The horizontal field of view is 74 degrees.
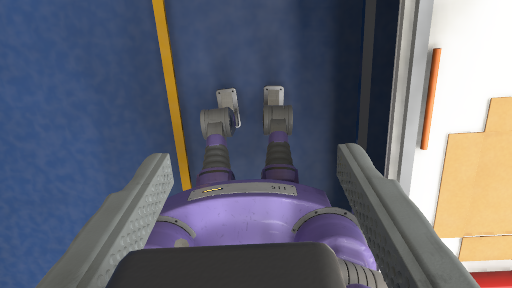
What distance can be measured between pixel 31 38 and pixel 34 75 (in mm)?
153

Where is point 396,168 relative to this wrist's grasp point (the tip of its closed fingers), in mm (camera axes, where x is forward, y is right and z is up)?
(435, 249, -33)

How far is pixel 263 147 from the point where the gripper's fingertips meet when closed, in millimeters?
1404

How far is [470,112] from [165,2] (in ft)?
3.811

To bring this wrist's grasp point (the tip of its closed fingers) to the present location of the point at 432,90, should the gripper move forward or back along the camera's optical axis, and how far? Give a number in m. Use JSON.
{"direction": "forward", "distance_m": 0.384}

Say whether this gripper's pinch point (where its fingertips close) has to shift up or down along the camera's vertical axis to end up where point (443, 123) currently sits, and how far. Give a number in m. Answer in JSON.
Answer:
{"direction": "up", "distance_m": 0.045}

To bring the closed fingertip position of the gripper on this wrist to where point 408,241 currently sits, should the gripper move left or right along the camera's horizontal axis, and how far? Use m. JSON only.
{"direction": "right", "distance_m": 0.044}

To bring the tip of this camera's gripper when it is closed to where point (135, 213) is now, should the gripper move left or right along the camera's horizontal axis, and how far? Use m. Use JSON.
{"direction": "left", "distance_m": 0.041}

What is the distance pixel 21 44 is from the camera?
1.405 metres

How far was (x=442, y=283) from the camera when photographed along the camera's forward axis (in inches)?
3.16

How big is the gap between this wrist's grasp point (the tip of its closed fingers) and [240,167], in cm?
144.9

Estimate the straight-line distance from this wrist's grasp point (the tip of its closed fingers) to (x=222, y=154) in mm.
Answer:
830

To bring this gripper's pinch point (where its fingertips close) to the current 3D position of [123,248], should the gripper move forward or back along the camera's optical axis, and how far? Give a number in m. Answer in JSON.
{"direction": "back", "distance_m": 0.059}

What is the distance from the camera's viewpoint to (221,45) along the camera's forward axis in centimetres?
140.2

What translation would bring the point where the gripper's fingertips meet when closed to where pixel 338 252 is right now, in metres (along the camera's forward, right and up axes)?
(0.432, 0.146, -0.181)

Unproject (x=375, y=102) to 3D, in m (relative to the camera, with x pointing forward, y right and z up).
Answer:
(1.489, 0.520, 0.181)

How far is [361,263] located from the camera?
1.962ft

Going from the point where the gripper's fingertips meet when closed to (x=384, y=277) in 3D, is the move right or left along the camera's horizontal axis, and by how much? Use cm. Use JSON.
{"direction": "right", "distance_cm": 4.0}

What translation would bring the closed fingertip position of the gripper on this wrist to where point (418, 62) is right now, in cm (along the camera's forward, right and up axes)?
(35.1, 24.8, 13.4)

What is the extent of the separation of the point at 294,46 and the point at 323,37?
121mm
